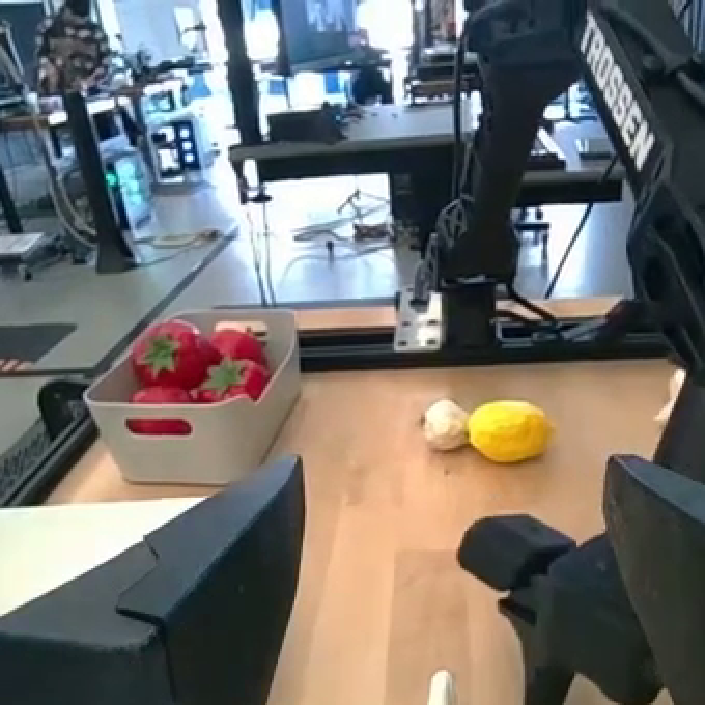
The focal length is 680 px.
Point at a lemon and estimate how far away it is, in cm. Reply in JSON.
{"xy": [506, 424], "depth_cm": 53.4}
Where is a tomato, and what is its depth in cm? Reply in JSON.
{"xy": [175, 355], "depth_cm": 58.3}
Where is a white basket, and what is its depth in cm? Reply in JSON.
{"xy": [212, 457], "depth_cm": 53.8}
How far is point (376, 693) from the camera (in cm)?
37.0
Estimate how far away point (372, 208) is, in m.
4.11
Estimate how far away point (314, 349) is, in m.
0.74
